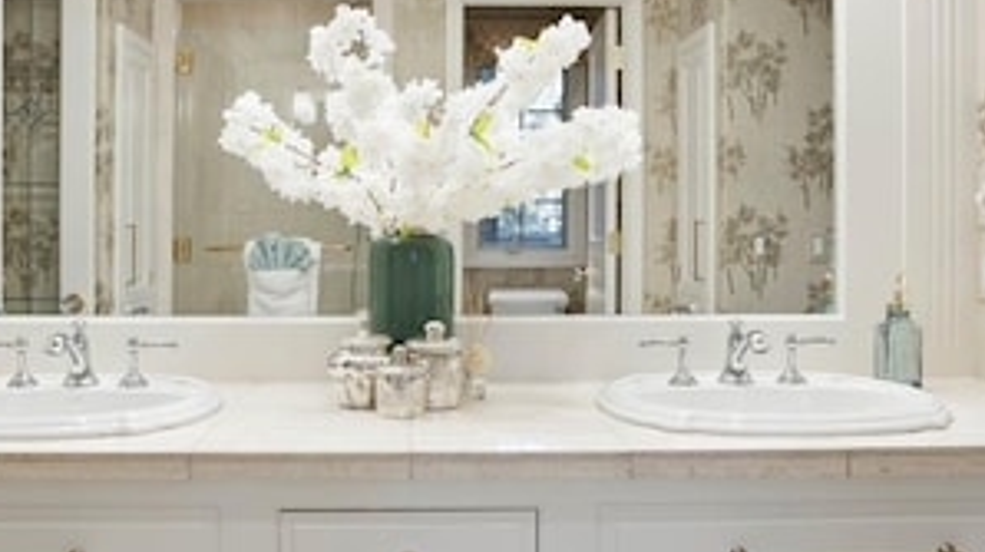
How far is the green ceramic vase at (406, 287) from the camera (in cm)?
217.4
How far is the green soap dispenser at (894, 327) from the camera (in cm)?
220.9
